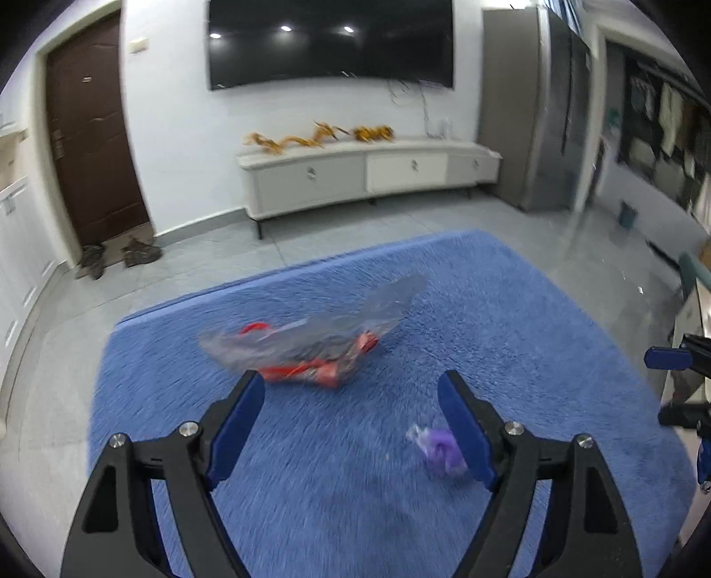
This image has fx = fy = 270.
Query: hey which is further back, the point at (x=268, y=86) or the point at (x=540, y=190)
Result: The point at (x=540, y=190).
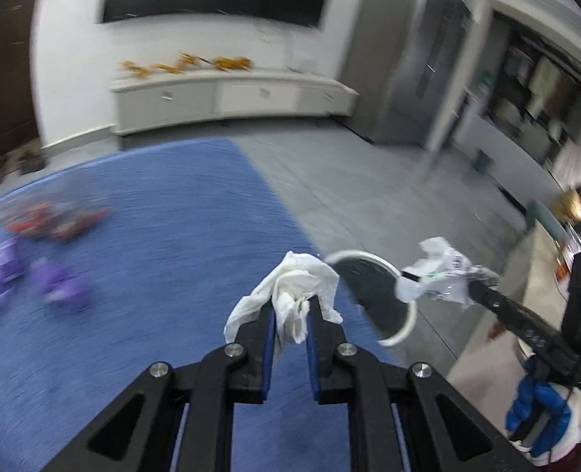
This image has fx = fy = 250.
Query: hey which is further back, the point at (x=99, y=369) or the point at (x=402, y=50)
Result: The point at (x=402, y=50).
